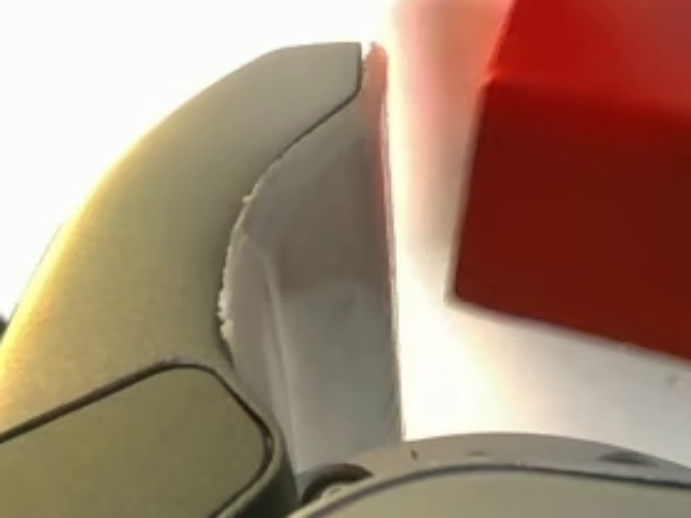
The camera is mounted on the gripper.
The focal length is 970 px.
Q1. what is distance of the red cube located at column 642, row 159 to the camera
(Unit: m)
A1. about 0.114 m

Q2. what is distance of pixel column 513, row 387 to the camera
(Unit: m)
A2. about 0.207 m

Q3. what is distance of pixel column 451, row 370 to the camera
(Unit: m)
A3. about 0.210 m

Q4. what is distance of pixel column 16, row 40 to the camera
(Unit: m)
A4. about 0.187 m

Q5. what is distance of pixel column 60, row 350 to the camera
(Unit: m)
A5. about 0.079 m

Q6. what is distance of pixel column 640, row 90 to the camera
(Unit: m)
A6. about 0.113 m

